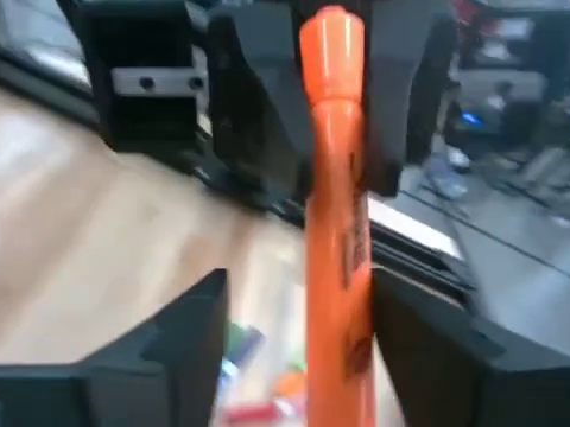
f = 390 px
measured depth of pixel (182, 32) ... 5.8 in
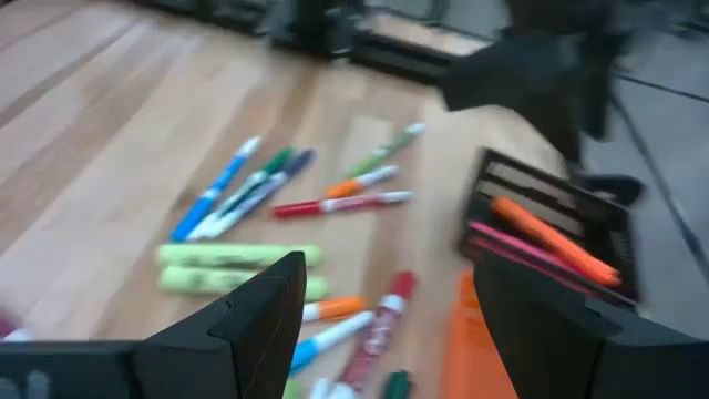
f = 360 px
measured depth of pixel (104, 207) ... 11.7 in
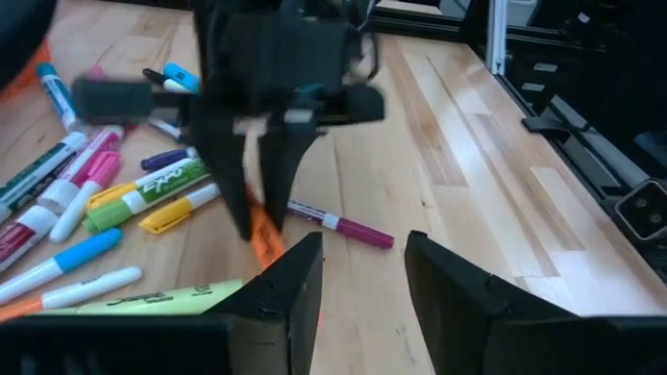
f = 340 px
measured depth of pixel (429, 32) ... 23.2 in
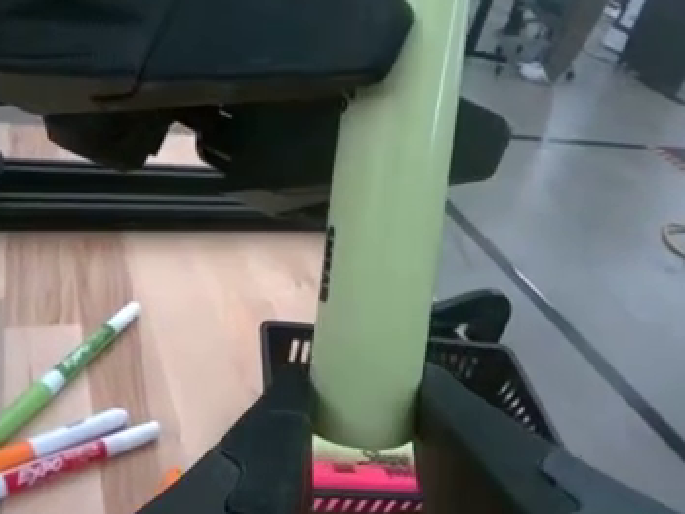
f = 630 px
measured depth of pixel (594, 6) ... 174.8 in
